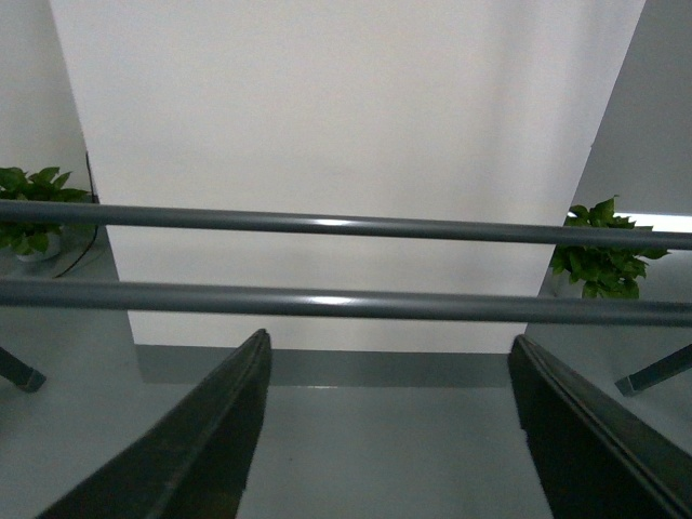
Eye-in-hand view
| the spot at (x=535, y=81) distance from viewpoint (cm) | 64.9 |
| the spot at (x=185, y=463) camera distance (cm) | 6.1 |
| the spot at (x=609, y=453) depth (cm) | 6.8 |
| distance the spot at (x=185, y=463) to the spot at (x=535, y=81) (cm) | 73.3 |
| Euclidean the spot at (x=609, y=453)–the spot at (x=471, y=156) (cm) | 69.5 |
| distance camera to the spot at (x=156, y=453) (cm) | 6.3 |
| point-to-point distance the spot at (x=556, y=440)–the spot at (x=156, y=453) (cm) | 7.0 |
